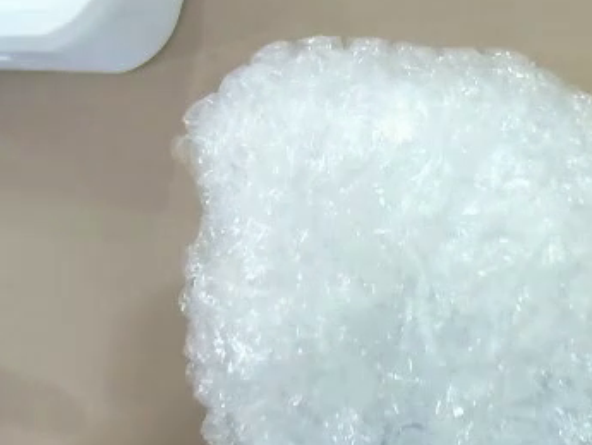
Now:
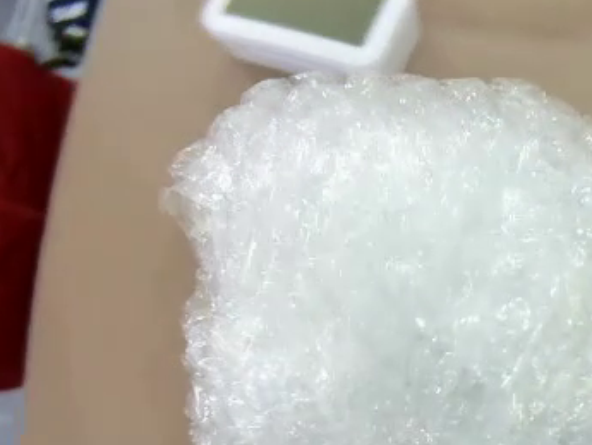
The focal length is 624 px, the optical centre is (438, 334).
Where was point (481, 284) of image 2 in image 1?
moved
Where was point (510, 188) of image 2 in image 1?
moved
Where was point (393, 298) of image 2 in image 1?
moved
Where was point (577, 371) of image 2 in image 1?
moved
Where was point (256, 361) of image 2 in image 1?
moved
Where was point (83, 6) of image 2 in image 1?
out of view
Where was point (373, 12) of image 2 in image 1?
out of view
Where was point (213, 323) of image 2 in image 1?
moved
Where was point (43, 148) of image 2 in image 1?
out of view
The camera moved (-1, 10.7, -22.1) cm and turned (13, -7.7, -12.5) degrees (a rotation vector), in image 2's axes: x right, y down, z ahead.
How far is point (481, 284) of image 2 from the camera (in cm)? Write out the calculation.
Match in image 1: it moved, so can't triangulate
Depth ≈ 9.7 cm
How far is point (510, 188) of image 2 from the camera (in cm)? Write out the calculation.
Match in image 1: it moved, so can't triangulate
Depth ≈ 9.7 cm
